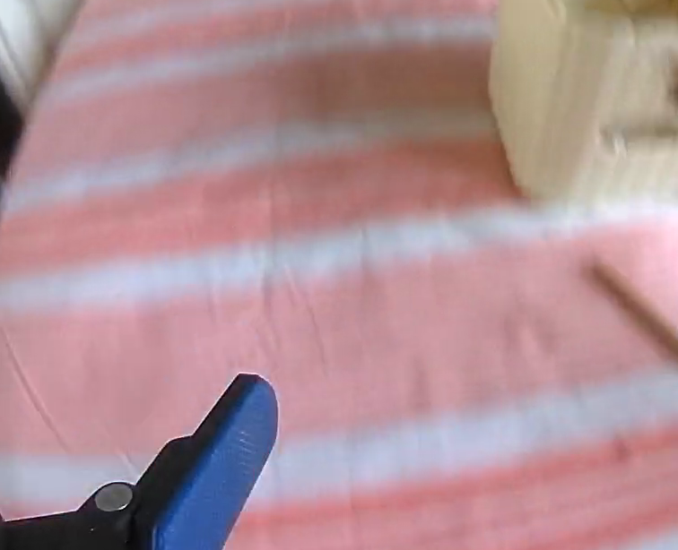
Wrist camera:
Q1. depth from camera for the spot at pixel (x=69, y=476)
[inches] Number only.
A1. 9.9

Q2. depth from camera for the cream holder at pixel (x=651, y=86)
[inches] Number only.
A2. 8.4

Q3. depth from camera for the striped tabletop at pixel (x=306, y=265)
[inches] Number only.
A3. 11.7

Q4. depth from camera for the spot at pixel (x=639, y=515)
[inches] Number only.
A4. 8.1

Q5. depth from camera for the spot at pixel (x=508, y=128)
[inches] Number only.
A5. 12.1

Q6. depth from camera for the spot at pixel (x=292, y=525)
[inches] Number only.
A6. 9.1

